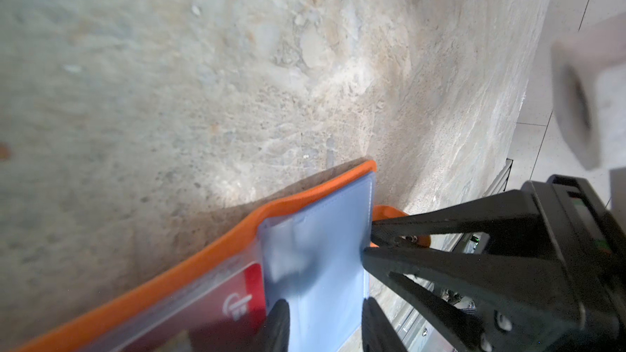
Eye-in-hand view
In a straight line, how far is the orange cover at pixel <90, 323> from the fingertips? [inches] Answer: About 2.7 inches.
